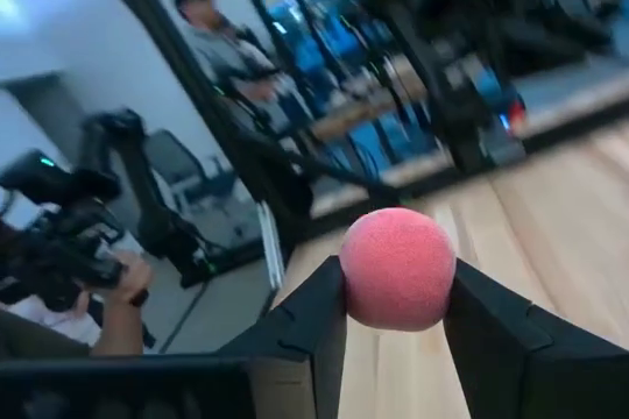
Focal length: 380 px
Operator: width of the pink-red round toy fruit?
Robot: 1.1in
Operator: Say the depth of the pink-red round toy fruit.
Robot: 3.5in
